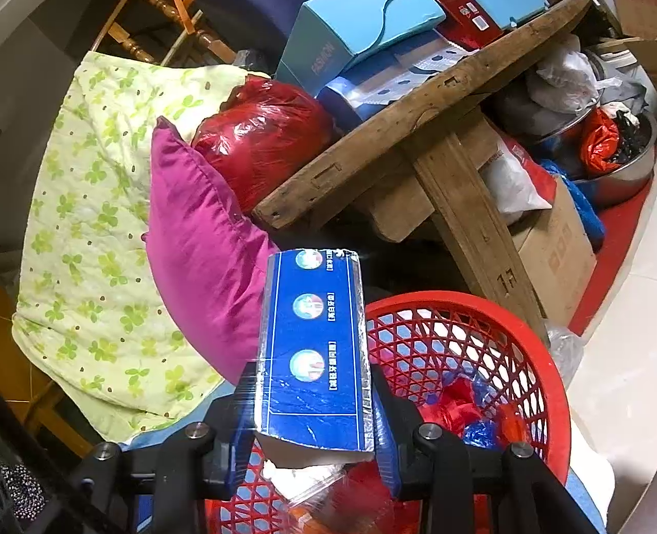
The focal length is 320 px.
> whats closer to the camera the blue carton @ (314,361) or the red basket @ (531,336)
the blue carton
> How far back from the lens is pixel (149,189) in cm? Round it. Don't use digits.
seventy centimetres
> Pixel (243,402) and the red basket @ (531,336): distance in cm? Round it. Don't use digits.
fourteen centimetres
